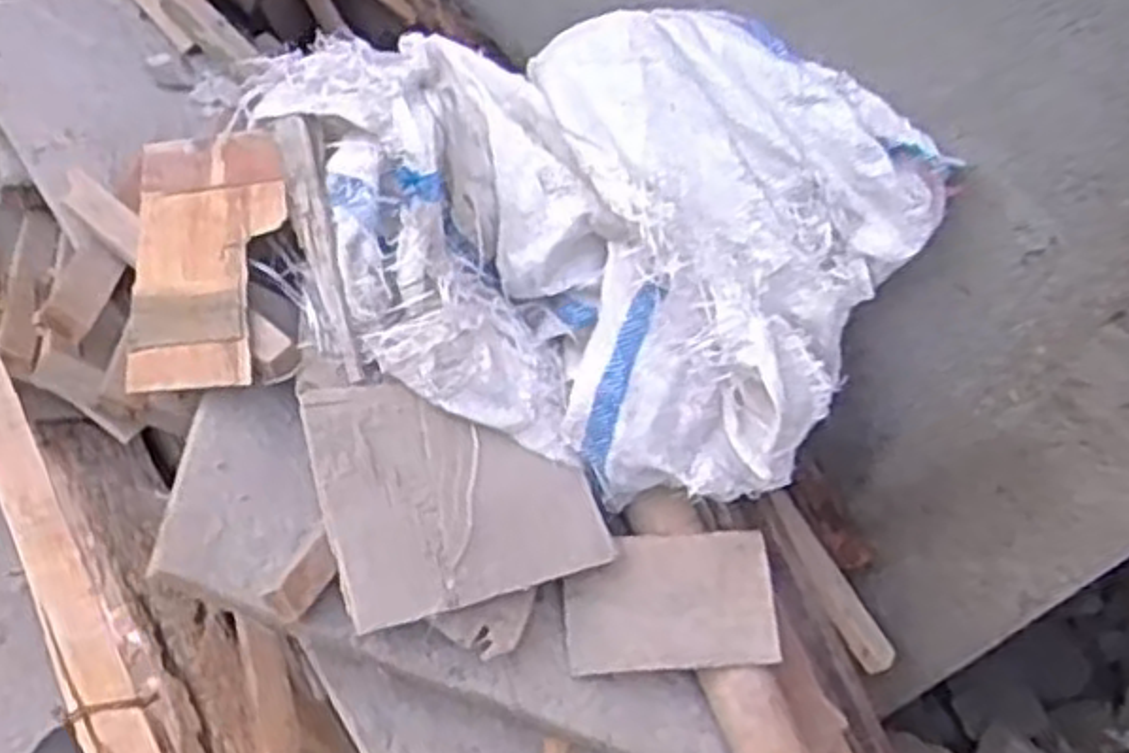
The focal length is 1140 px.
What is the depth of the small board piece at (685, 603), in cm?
95.0
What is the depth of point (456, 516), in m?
0.869
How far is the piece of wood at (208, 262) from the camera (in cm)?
83.6
